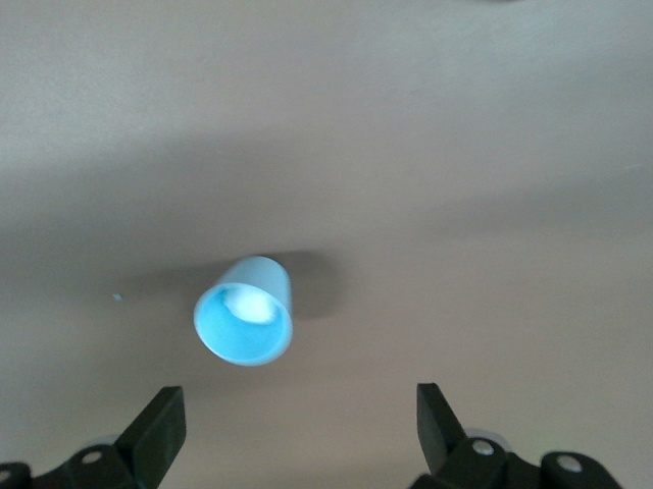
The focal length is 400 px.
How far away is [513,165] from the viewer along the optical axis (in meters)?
0.35

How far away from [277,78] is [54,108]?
0.20 m

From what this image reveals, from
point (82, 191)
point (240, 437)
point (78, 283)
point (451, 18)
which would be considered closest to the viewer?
point (451, 18)

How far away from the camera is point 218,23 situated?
1.021 ft

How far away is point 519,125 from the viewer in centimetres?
33.4

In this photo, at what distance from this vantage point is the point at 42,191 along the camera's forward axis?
1.197ft

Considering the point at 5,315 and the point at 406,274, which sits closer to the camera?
the point at 406,274

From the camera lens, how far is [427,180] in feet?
1.16

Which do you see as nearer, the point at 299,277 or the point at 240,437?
the point at 299,277

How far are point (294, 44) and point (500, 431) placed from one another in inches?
18.49

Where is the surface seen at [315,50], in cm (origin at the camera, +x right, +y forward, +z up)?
(-1.1, 31.7, 15.8)

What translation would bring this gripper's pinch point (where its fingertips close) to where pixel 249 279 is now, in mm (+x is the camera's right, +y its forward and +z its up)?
(-53, 153, 33)

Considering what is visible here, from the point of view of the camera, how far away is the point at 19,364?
44.0 centimetres

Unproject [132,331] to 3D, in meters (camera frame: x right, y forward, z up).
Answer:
(-0.211, 0.421, -0.092)

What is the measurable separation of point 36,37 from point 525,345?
53.3cm

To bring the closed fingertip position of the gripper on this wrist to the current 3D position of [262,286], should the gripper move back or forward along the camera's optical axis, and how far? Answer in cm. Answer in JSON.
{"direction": "forward", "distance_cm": 14.5}

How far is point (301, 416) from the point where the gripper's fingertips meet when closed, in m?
0.33

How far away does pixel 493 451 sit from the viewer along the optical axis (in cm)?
10.1

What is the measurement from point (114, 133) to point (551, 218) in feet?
1.32

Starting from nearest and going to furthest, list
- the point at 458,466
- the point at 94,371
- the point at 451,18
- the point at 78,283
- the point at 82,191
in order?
the point at 458,466
the point at 451,18
the point at 82,191
the point at 78,283
the point at 94,371

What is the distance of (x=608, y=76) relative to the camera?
12.54 inches

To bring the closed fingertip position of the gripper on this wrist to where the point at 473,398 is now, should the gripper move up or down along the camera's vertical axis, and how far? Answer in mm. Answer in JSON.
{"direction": "down", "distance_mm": 113}

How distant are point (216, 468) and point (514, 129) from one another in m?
0.51

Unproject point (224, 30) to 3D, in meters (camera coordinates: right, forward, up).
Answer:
(-0.083, 0.313, 0.173)

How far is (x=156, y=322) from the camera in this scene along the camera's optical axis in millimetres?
415

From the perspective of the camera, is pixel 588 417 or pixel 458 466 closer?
pixel 458 466

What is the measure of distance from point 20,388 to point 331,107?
1.549 ft
